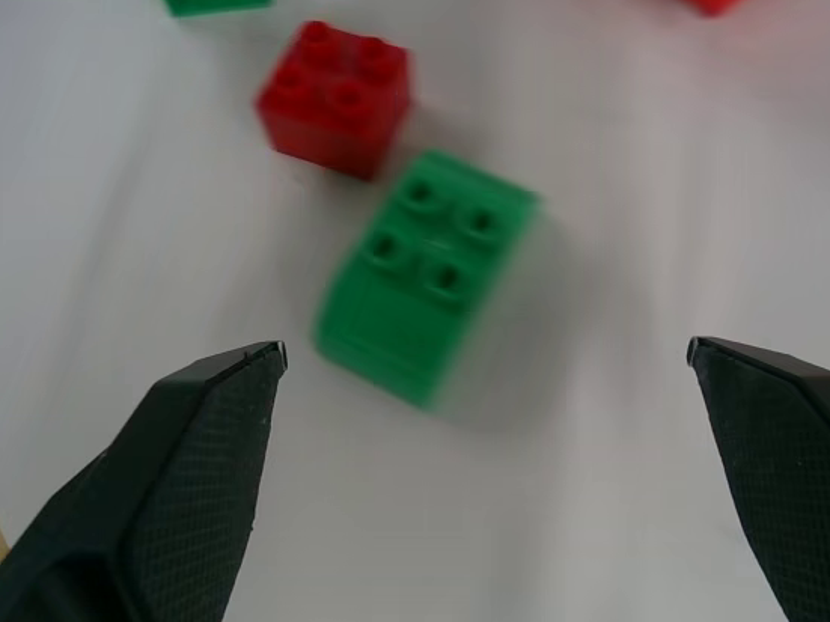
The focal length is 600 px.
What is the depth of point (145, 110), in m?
0.175
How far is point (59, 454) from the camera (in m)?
0.139
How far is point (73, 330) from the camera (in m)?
0.151
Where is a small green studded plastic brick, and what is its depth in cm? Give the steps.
Position in the image: (411, 288)
Endpoints: (364, 375), (478, 170)
Size in the image = sqrt((478 - 364)^2 + (375 - 170)^2) = 235 px
Actual size ≈ 5.8 cm
Distance from the camera = focal length * actual size / size in the image = 600 * 5.8 / 235 = 14.8 cm
